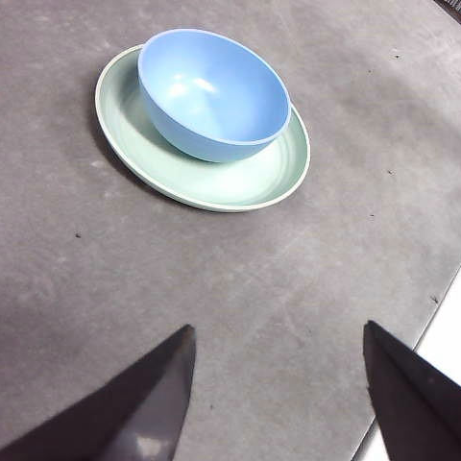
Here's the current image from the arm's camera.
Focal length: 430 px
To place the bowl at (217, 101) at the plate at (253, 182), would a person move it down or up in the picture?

down

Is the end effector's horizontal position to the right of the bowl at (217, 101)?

Yes.

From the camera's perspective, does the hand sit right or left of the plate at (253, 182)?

right

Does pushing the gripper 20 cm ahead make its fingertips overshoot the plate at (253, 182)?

No.

